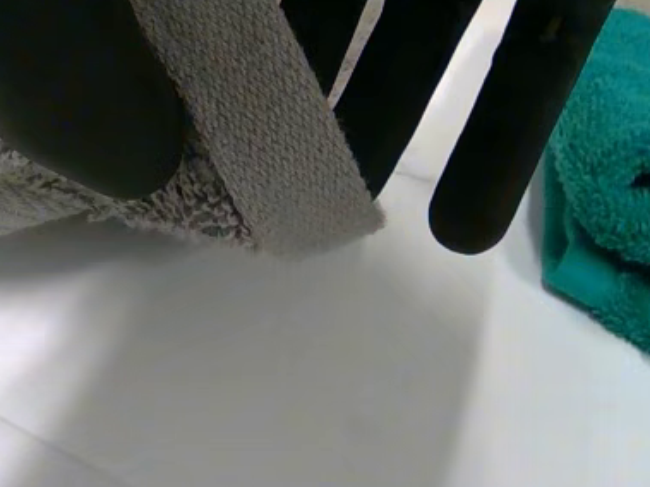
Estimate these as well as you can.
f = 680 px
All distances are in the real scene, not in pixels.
Compute the norm of the vector from the spot at pixel (x=26, y=444) to the spot at pixel (x=429, y=7). A rough figure will do. Spell it out.

Twelve centimetres.

Please tell me the depth of the spot at pixel (x=493, y=417) as seen from the camera. A rough figure will do. Spell it out.

Seventeen centimetres.

How far off is the spot at pixel (x=462, y=276) from whoever took this picture? A rough figure will do. Spell it out.

Twenty-one centimetres.

The spot at pixel (x=26, y=444) is how far from the camera? A rough figure will do. Spell it out.

Thirteen centimetres.

